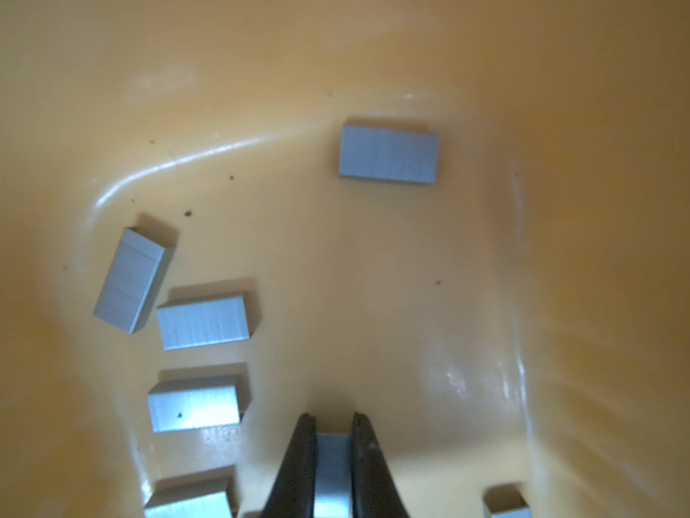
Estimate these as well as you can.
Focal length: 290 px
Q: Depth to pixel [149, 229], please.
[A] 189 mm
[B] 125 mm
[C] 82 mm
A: C
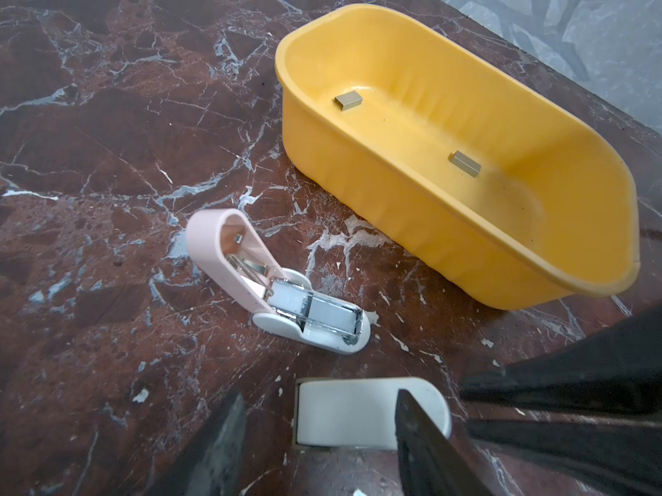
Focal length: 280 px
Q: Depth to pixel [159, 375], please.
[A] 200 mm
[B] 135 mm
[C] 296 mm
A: B
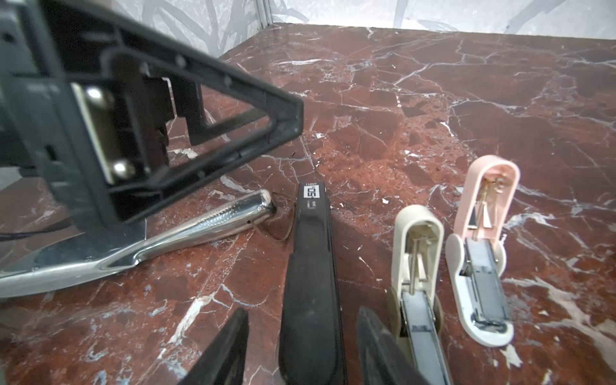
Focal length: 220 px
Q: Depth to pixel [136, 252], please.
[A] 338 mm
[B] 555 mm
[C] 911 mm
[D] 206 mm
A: D
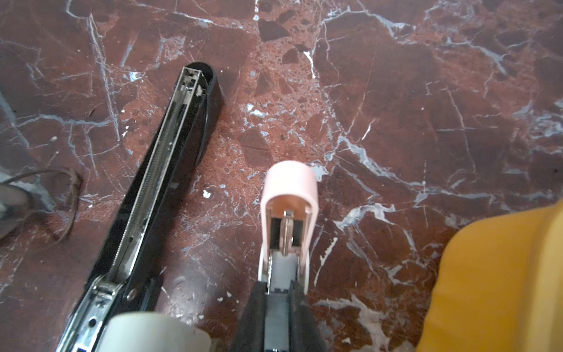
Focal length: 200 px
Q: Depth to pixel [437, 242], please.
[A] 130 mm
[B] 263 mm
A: A
